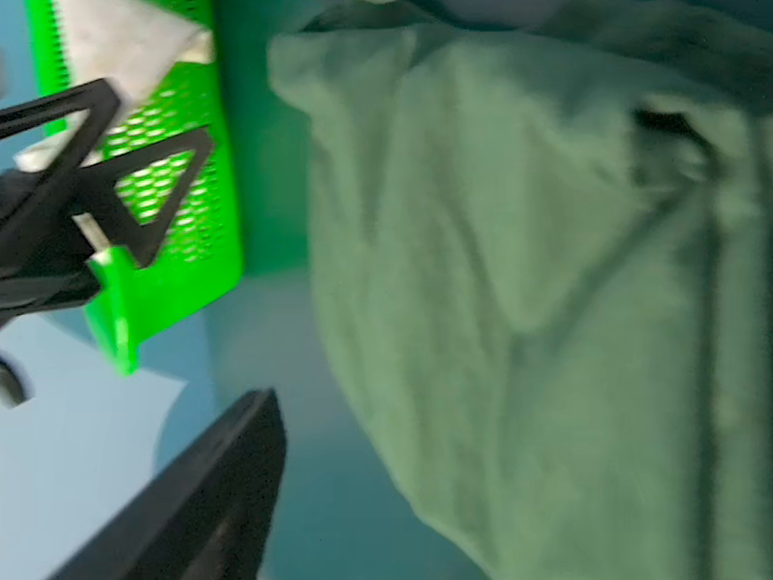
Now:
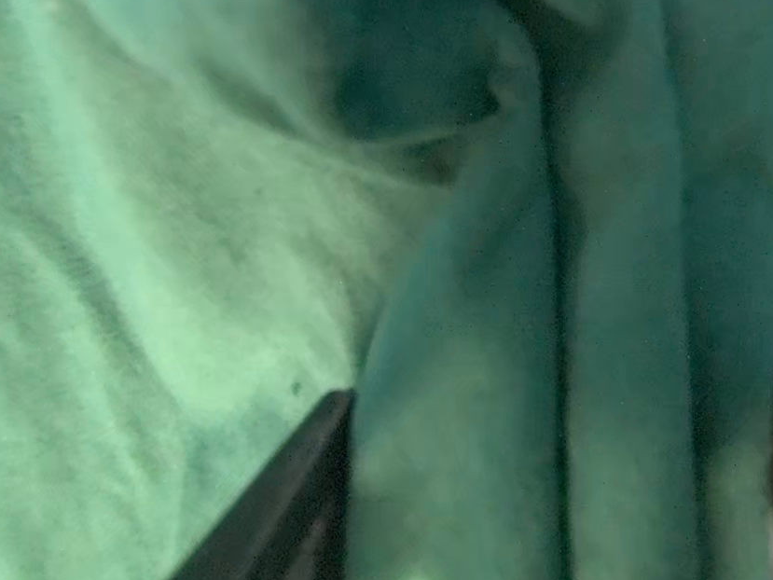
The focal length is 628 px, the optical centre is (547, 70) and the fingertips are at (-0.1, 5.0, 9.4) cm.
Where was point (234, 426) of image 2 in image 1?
[538, 331]
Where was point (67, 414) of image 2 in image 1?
[448, 314]
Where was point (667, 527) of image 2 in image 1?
[757, 381]
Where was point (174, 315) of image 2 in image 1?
[523, 263]
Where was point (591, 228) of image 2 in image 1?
[730, 244]
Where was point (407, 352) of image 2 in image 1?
[634, 288]
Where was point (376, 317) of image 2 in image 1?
[621, 267]
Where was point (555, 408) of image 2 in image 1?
[705, 319]
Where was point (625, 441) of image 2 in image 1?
[738, 338]
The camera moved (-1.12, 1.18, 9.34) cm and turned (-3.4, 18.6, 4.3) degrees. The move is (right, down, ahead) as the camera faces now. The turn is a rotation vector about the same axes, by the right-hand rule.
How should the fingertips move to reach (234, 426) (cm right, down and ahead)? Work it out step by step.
In image 1: (538, 331)
Lens distortion: small, but non-square pixels can throw off triangulation
Depth by eye ≈ 10.6 cm
Right of the camera ≈ -5.3 cm
Down from the camera ≈ 5.6 cm
From the fingertips = (right, down, depth) - fingertips = (-5.3, 5.6, 10.6) - (-0.1, 5.0, 9.4) = (-5.2, 0.6, 1.2) cm
Would the fingertips close on that exact spot? no
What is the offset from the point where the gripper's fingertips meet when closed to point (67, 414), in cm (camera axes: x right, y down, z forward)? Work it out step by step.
In image 1: (448, 314)
Lens distortion: small
With the camera's turn undone = (448, 314) rotated by (3.4, -18.6, -4.3) degrees = (245, 311)
Shift in x = 245 - 67 = 178 px
Pixels from centre = 245 - 547 = -302 px
Depth = (focal length · move right - pixels from centre · move ahead) / shift = (628 · (-1.12) - (-302) · 9.34) / 178 = (-703.36 - (-2820.68)) / 178 = 2117.32 / 178 = 11.9 cm
Right of the camera ≈ -9.1 cm
Down from the camera ≈ 6.1 cm
From the fingertips = (right, down, depth) - fingertips = (-9.1, 6.1, 11.9) - (-0.1, 5.0, 9.4) = (-9.0, 1.1, 2.5) cm
Would the fingertips close on that exact spot? no
